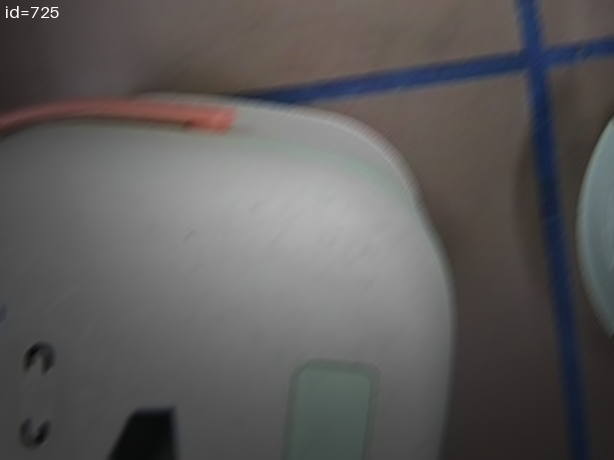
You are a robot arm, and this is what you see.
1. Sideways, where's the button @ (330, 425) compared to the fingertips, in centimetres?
Left: 1.7 cm.
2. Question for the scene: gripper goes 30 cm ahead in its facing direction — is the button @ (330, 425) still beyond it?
No.
